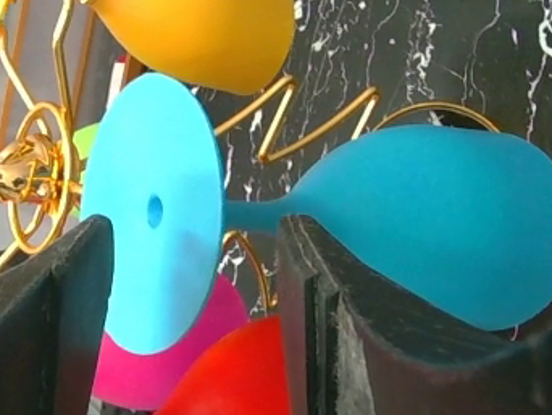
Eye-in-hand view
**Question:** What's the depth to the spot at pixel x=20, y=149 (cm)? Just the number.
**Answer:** 25.7

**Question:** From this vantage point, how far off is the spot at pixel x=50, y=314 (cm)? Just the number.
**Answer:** 9.8

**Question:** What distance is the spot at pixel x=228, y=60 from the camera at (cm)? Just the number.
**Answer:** 35.6

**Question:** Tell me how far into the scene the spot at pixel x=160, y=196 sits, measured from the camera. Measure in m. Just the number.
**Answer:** 0.171

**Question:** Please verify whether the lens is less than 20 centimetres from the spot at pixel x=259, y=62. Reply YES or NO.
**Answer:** NO.

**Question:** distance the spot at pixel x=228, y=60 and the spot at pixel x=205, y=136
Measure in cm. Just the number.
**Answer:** 21.7

